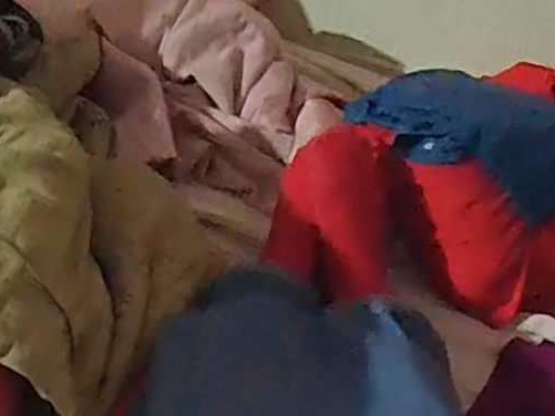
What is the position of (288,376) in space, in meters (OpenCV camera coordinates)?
(0.009, 0.139, 0.620)

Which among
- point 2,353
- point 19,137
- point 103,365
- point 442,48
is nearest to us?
point 2,353

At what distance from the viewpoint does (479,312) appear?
0.806 meters

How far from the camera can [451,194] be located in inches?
30.74

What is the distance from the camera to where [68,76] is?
0.951 metres

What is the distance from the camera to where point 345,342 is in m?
0.676

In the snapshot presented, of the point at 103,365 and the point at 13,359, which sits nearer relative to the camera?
the point at 13,359

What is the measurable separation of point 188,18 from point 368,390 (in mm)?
646

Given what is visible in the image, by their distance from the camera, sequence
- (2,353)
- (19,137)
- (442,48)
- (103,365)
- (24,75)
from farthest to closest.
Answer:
(442,48)
(24,75)
(19,137)
(103,365)
(2,353)

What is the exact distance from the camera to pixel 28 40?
94.0 centimetres

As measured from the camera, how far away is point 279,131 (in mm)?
968

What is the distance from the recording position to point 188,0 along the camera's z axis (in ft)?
3.664

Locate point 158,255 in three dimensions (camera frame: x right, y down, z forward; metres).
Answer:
(-0.117, 0.047, 0.752)

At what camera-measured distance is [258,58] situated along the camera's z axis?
1.024 m

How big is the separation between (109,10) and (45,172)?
519 millimetres

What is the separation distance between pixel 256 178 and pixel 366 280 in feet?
0.841

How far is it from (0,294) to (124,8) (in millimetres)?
678

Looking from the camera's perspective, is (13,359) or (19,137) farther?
(19,137)

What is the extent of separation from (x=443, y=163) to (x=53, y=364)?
438 mm

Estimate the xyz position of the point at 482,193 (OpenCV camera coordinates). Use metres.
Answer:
(0.209, -0.015, 0.766)

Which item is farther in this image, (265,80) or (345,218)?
(265,80)

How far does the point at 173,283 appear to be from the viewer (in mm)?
735

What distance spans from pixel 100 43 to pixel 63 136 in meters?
0.338
